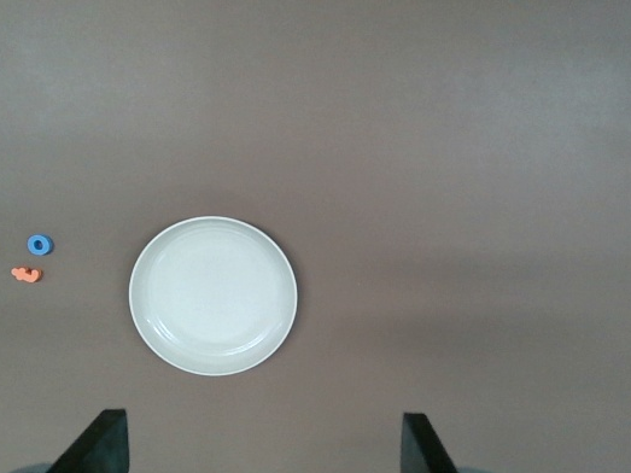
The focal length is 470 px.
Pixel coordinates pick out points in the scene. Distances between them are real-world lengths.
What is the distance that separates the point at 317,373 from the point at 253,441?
0.13 metres

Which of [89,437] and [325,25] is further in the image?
[325,25]

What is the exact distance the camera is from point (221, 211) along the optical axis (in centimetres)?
55.7

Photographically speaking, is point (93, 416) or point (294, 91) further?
point (93, 416)

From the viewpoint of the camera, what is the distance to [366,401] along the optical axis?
0.61 meters

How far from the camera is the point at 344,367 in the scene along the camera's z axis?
60.3 cm

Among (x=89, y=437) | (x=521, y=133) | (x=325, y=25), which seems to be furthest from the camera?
(x=521, y=133)

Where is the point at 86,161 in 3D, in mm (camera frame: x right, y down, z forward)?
(-267, -88, 535)

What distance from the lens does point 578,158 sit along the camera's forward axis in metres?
0.58

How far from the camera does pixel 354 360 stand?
1.975 ft

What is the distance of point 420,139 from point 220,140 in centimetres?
23.5

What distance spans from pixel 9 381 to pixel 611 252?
78.7 cm

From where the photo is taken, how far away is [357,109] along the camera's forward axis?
1.799ft

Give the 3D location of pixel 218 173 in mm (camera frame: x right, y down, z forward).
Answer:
(-114, -74, 549)

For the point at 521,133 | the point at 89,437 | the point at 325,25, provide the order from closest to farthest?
the point at 89,437 < the point at 325,25 < the point at 521,133

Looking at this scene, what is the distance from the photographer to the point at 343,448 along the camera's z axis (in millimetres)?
623

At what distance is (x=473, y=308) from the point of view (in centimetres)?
60.1

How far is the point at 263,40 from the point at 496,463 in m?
0.63

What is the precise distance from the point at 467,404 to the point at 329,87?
44.7 centimetres

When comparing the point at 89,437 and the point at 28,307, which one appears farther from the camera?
the point at 28,307

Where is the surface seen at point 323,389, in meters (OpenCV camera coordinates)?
(0.011, 0.200, 0.606)

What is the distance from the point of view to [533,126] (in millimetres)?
567

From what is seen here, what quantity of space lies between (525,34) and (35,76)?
557 millimetres
